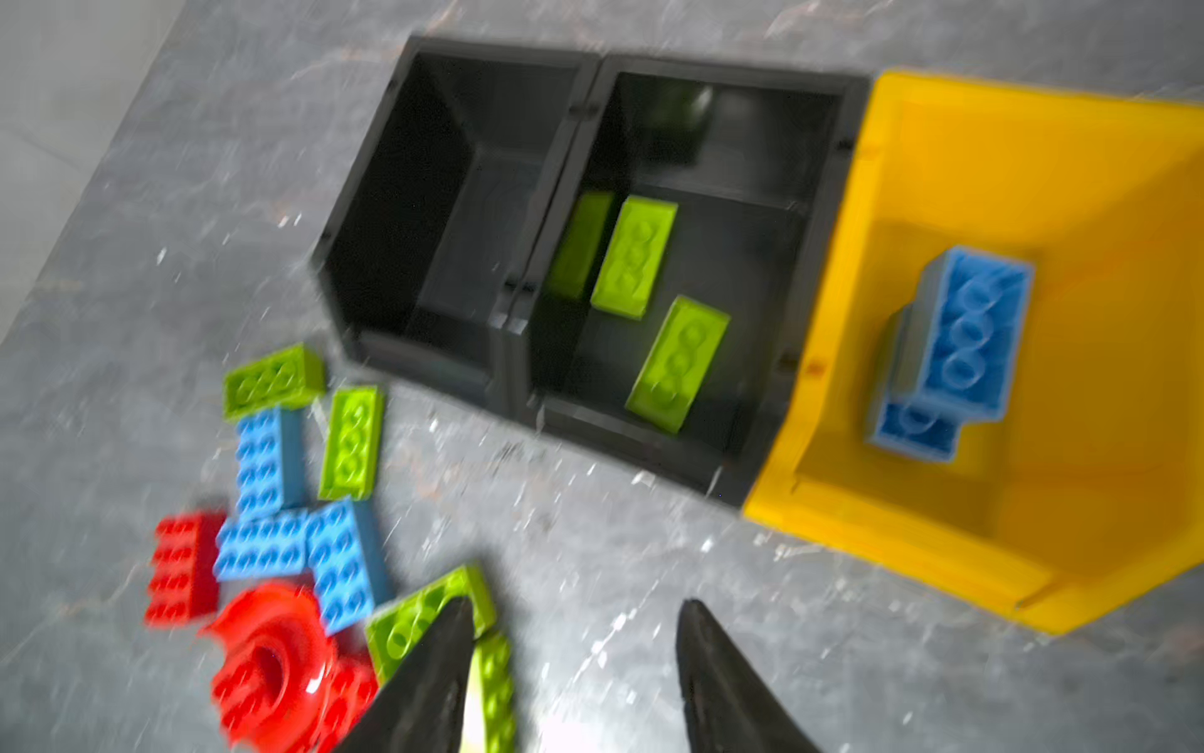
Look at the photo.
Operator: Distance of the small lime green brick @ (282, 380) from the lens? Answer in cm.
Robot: 28.7 cm.
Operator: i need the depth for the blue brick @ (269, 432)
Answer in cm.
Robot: 27.9 cm.
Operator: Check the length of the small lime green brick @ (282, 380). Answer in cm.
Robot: 7.3 cm.
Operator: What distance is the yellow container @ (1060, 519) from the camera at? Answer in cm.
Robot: 16.5 cm.
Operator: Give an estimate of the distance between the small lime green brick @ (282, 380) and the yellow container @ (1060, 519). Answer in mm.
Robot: 412 mm.
